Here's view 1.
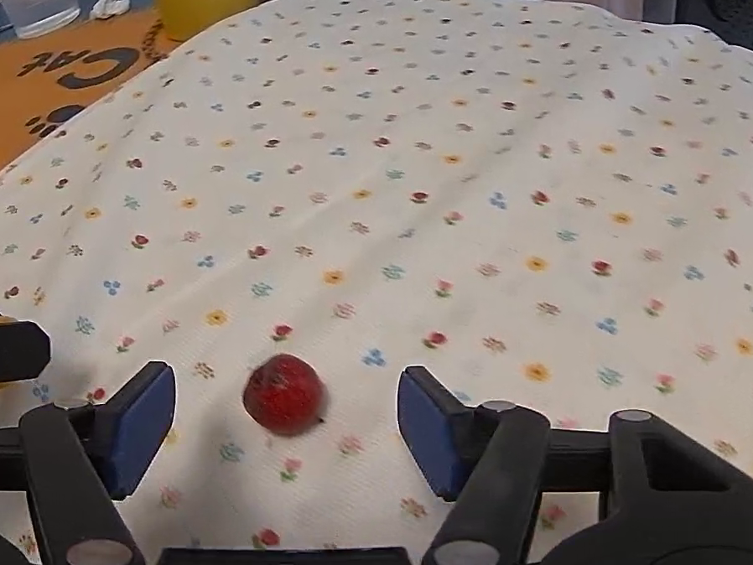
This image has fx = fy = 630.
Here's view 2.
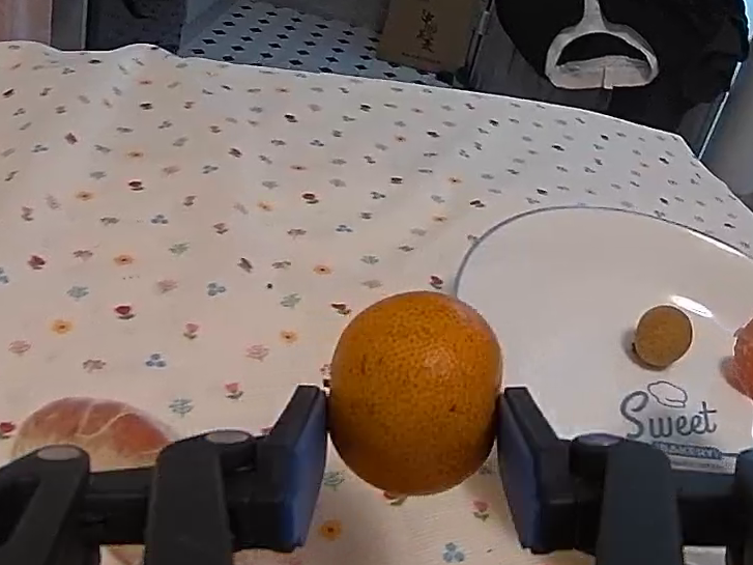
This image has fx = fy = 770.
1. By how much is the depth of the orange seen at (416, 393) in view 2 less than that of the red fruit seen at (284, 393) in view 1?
4.1 cm.
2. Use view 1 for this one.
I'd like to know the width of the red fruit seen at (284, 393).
2.4 cm.
